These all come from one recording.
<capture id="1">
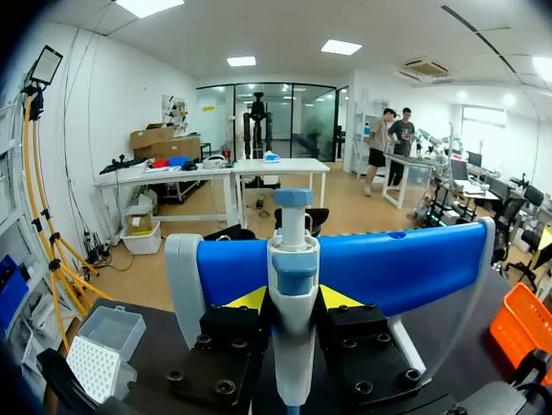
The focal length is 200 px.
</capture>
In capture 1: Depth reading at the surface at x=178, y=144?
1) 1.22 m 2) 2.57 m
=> 2
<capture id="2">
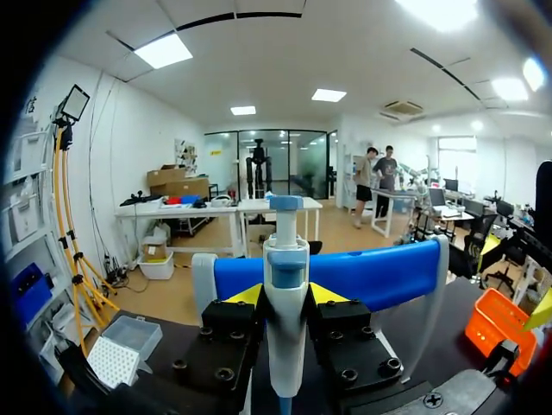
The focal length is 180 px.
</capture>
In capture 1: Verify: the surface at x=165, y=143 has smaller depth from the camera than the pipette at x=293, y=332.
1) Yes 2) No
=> 2
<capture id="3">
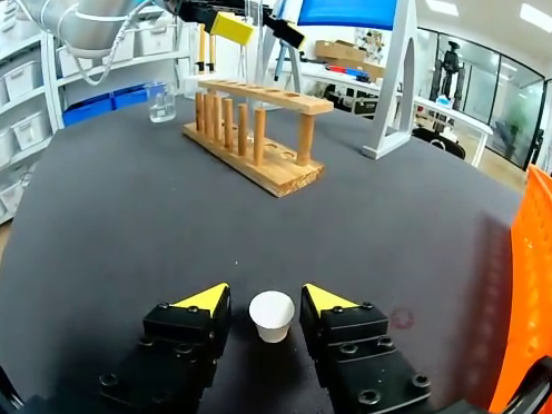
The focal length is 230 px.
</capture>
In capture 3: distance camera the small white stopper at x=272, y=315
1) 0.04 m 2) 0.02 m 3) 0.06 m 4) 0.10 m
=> 4
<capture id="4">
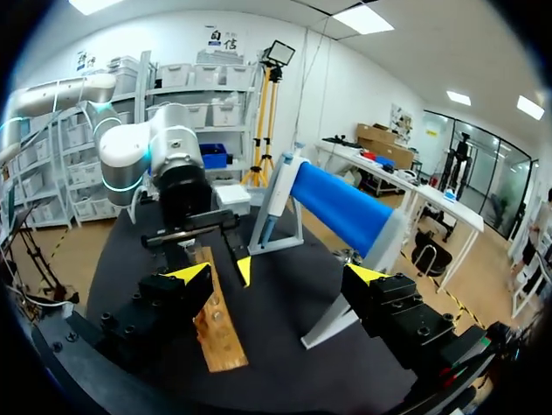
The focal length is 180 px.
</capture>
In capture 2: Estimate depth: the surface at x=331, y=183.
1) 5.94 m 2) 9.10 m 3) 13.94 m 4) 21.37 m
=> 1
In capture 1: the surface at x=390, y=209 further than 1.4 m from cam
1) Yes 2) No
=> 1
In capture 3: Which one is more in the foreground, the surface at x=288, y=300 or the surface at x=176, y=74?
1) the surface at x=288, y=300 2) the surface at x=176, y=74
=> 1
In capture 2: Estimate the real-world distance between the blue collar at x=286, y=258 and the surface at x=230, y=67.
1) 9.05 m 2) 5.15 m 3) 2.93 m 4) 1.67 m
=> 3
